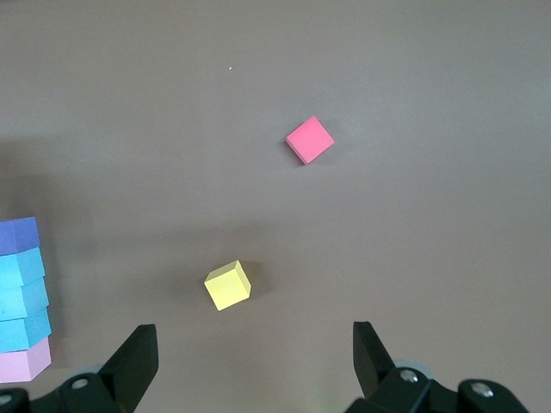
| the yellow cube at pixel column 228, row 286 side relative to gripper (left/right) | Left. |
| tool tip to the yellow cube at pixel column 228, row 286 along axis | 16.6 inches. |
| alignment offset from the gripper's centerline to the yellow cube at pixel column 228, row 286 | 2.9 inches left, 5.1 inches down. |
